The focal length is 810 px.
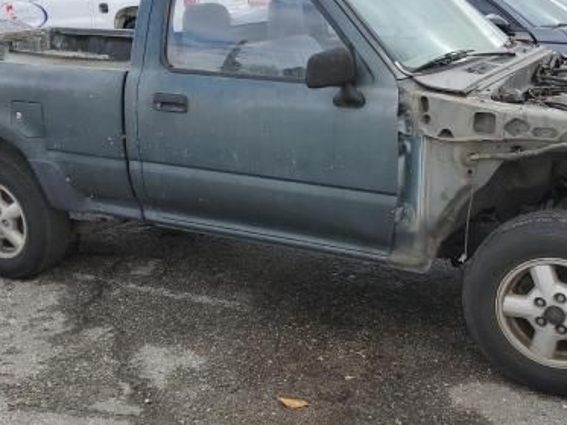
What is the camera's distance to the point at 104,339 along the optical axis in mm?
4160

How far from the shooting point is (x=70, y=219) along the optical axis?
4.86 metres

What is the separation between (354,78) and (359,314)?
4.66 feet

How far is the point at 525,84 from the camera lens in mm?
4065

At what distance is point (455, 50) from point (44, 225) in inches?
97.5

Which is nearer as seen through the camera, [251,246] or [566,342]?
[566,342]

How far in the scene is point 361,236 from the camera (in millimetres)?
3696

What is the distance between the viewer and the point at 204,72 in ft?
12.9

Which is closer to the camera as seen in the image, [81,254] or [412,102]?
[412,102]

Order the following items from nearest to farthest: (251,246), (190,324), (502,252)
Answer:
(502,252) < (190,324) < (251,246)

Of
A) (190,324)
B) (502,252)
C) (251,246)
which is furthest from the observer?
(251,246)

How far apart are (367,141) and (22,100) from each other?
2038mm

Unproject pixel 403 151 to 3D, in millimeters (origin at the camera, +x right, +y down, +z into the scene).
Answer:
(518, -265, 3477)

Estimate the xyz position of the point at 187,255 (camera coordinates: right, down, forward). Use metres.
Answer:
(-0.62, 0.28, 5.28)

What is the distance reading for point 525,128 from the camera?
3.25m

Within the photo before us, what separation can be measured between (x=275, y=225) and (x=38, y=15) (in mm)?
10551

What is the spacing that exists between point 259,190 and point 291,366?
0.84 meters

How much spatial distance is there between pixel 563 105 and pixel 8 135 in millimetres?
2943

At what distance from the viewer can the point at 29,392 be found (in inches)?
145

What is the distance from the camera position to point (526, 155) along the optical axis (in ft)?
10.7

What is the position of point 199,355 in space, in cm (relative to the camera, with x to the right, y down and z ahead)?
(-40, 69, 395)

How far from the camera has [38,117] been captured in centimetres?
442

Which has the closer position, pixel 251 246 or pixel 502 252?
pixel 502 252
